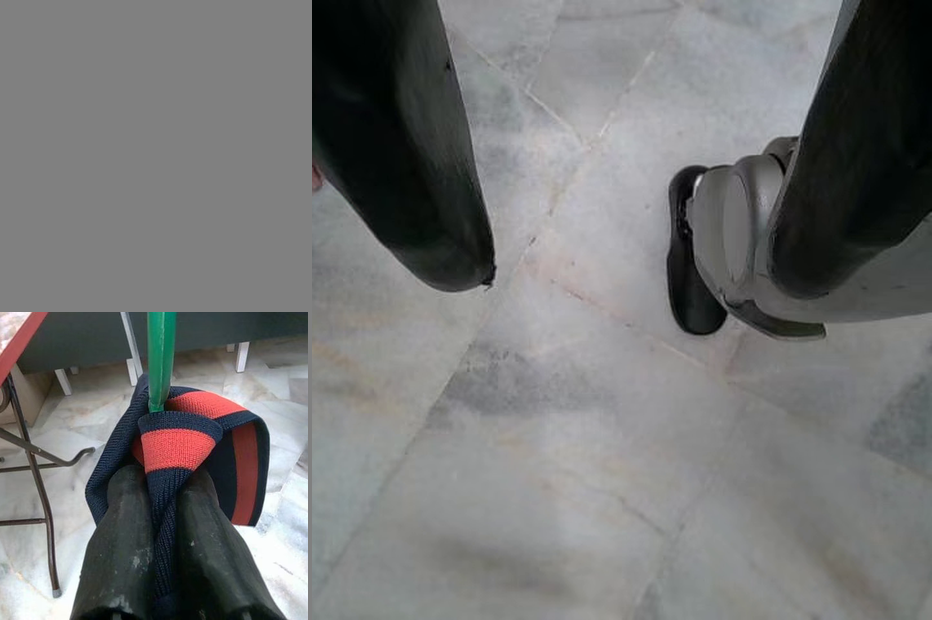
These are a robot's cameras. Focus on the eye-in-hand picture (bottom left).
Question: Depth estimate for the point at column 86, row 445, please. I need it in millimetres. Digits only.
Answer: 1161

Question: Could you check which is nearer to the camera, the point at column 8, row 358 or the point at column 130, row 484?
Answer: point at column 130, row 484

Question: Which one is more in the foreground, the point at column 302, row 509 or the point at column 169, row 603?
Answer: point at column 169, row 603

